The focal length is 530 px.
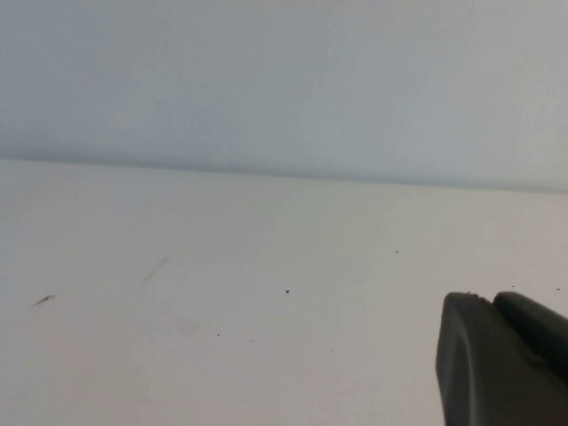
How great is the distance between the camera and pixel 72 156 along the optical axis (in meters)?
0.876

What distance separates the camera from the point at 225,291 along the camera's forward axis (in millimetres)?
565

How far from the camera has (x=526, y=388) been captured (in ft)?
0.234

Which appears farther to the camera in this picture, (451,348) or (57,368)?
(57,368)

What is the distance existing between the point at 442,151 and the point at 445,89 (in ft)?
0.318

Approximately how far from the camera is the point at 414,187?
842 millimetres

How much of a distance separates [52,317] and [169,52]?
40.7 centimetres

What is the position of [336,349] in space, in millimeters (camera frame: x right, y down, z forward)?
(50, 114, 473)

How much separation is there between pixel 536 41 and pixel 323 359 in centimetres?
51.2

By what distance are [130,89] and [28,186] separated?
229 millimetres

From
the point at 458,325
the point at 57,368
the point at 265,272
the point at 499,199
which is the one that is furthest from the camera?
the point at 499,199

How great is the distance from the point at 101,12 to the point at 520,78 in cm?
57.1

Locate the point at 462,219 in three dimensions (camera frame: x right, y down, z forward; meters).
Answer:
(0.247, -0.001, 0.731)

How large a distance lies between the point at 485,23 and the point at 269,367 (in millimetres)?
519

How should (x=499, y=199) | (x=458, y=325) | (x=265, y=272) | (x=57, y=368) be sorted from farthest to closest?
(x=499, y=199), (x=265, y=272), (x=57, y=368), (x=458, y=325)

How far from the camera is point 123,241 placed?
675 mm

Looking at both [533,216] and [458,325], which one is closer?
[458,325]

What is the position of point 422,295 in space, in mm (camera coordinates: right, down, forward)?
(146, 78, 554)

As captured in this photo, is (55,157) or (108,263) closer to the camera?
(108,263)

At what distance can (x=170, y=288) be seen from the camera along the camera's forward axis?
1.873ft

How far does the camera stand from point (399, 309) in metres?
0.532

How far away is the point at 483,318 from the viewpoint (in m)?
0.096

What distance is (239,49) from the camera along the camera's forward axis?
2.429 feet
